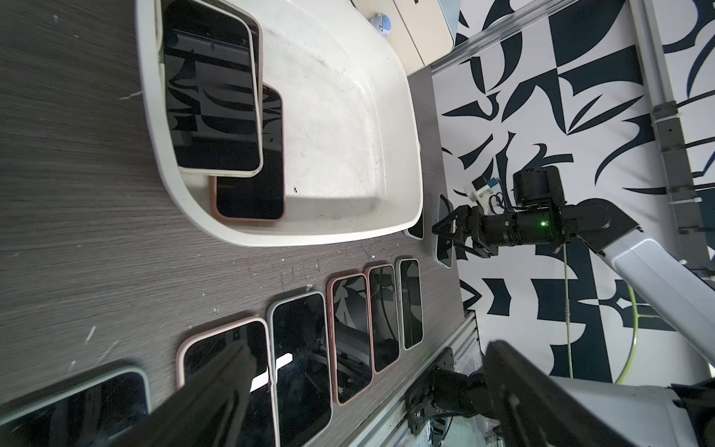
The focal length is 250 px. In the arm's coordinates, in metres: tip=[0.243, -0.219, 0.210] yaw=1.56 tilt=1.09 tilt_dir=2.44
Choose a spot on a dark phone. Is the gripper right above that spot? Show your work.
Dark phone: at (247, 199)
Spot straight below the gripper: (188, 322)
Gap right in the image ~ 0.030 m
Gap up in the image ~ 0.109 m
Image right, in the arm's axes = (cos(yaw), sin(yaw)) = (cos(1.56), sin(1.56)) = (0.011, 1.000)
Image up, in the arm's axes = (-sin(yaw), cos(yaw)) = (-1.000, 0.011)
Move = gap right * image right + gap up * image up = 0.030 * (0.011, 1.000) + 0.109 * (-1.000, 0.011) = (-0.109, 0.031) m
Goal = tip + move = (0.243, -0.219) + (-0.109, 0.031) = (0.134, -0.188) m
Distance to move = sqrt((-0.109)**2 + 0.031**2) = 0.113 m
Lined up (within 0.02 m)? 0.113 >= 0.02, so no
